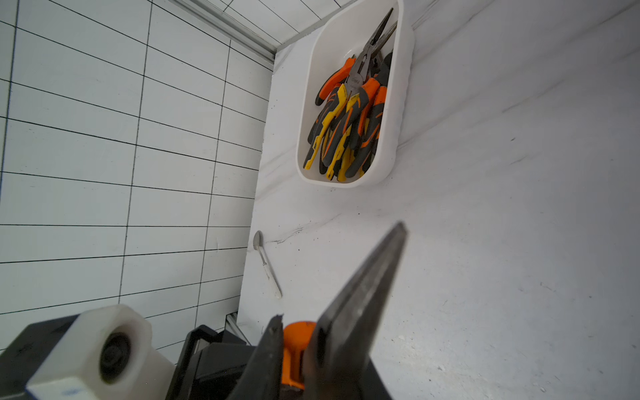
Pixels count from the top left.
**Question:** what is distance between the white storage box at x=398, y=114 and the spot at pixel x=561, y=368
Answer in a sentence.
**Answer:** The direct distance between the white storage box at x=398, y=114 and the spot at pixel x=561, y=368 works out to 282mm.

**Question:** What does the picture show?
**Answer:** A gripper is over a pale marbled surface with a spoon and a white bin of orange, yellow and black-handled pliers, beside a white tiled wall.

**Question:** the depth at the spot at pixel x=121, y=169? Answer in a sentence.
**Answer:** From the lens, the spot at pixel x=121, y=169 is about 471mm away.

**Question:** Give me the difference in range between the white storage box at x=398, y=114 and the spot at pixel x=561, y=368, the first being farther. Answer in a sentence.
**Answer:** The range offset of the white storage box at x=398, y=114 beyond the spot at pixel x=561, y=368 is 105mm.

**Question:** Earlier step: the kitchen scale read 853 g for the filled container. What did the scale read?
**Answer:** 853 g

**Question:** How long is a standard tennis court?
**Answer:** A standard tennis court is about 23.77 metres long.

**Question:** what depth is the spot at pixel x=473, y=348 at
Answer in a sentence.
**Answer:** The image puts the spot at pixel x=473, y=348 at a depth of 238mm.

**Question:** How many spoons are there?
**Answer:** There is one spoon.

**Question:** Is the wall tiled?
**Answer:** Yes, the wall is covered in white tiles.

